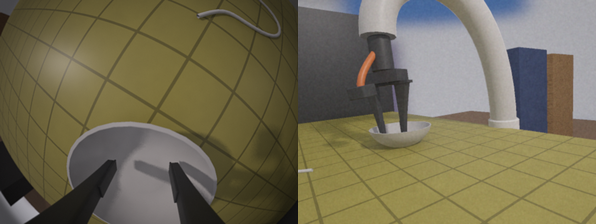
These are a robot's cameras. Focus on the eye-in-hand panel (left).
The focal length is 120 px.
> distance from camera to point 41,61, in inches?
4.8 in
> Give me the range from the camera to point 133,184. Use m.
0.124 m
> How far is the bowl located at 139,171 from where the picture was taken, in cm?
12.0 cm
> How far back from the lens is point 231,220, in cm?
12.7 cm
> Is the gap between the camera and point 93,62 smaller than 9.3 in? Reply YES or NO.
YES
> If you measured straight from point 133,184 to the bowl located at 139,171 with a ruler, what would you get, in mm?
24 mm
